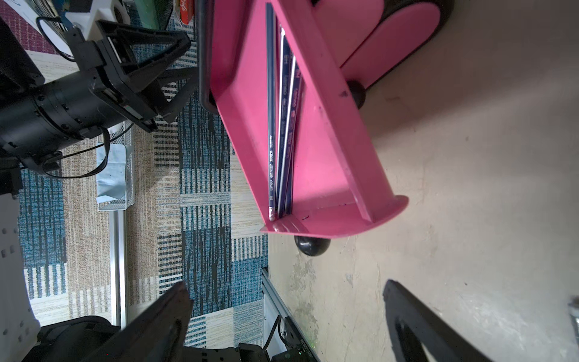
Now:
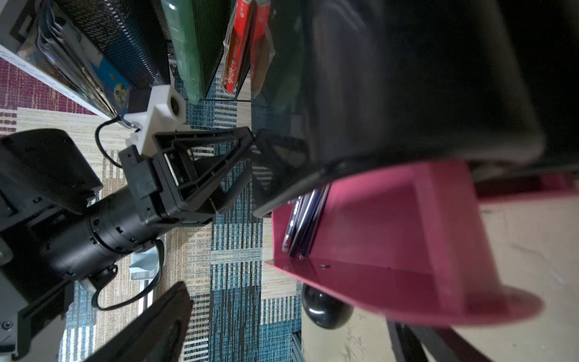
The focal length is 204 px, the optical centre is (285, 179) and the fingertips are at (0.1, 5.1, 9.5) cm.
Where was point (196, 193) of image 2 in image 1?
[137, 71]
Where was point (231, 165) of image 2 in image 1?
[169, 59]
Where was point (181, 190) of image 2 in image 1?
[123, 67]
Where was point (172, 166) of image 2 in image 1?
[115, 47]
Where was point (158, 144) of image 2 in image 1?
[101, 28]
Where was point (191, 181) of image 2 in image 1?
[133, 62]
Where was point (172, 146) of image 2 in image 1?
[115, 33]
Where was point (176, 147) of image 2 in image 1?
[119, 35]
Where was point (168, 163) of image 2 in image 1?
[111, 44]
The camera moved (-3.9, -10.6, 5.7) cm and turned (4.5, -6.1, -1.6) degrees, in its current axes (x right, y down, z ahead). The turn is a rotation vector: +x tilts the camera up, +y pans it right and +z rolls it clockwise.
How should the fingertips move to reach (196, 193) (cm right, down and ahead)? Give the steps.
Same point in image 1: (137, 71)
Lens distortion: small, but non-square pixels can throw off triangulation
Depth by eye ≈ 16.2 cm
Right of the camera = (x - centre x) × depth / focal length = (196 - 285) × 16.2 / 204 = -7.1 cm
Down from the camera = (y - centre y) × depth / focal length = (193 - 179) × 16.2 / 204 = 1.1 cm
Offset = (right, down, depth) - fingertips = (-7.1, 1.1, 16.2) - (0.1, 5.1, 9.5) = (-7.2, -4.0, 6.7) cm
Between the fingers? no
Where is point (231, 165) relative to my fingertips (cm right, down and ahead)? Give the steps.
Same point in image 1: (169, 59)
Lens distortion: small, but non-square pixels can throw off triangulation
Depth by eye ≈ 17.8 cm
Right of the camera ≈ -4.8 cm
Down from the camera ≈ -1.1 cm
Offset = (right, down, depth) - fingertips = (-4.8, -1.1, 17.8) - (0.1, 5.1, 9.5) = (-4.9, -6.2, 8.3) cm
Between the fingers? no
